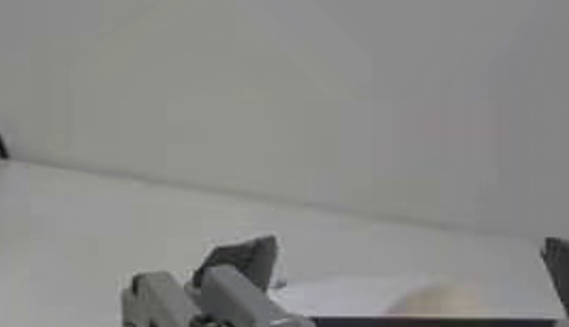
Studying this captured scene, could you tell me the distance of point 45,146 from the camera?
707mm

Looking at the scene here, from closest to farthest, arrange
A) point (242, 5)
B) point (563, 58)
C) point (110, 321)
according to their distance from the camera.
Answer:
point (110, 321)
point (563, 58)
point (242, 5)

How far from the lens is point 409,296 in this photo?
0.479 m

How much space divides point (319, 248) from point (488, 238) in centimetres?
16.0

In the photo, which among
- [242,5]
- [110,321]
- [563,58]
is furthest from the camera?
[242,5]

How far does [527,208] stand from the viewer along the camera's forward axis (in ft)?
1.999

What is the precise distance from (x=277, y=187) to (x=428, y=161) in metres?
0.141

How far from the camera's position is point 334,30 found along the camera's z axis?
0.604m

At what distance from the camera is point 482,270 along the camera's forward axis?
0.564 m

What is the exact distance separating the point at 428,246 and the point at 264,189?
0.529 ft

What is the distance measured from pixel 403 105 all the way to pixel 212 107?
0.172 metres

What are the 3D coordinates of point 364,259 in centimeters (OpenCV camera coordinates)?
(6.5, 7.5, 56.7)

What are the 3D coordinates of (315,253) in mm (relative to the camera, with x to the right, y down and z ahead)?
(26, 70, 573)

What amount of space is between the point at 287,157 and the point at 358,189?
7.0cm

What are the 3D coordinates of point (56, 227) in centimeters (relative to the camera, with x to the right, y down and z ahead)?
(-17.2, 4.7, 57.9)

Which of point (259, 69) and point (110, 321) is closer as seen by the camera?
point (110, 321)

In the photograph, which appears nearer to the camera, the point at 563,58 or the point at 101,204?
the point at 563,58

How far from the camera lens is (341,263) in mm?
555

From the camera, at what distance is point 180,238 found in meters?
0.575

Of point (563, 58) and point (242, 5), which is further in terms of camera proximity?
point (242, 5)

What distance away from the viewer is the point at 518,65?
57.4cm

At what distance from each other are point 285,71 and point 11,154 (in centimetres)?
28.3

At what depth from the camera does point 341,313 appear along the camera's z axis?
17.08 inches
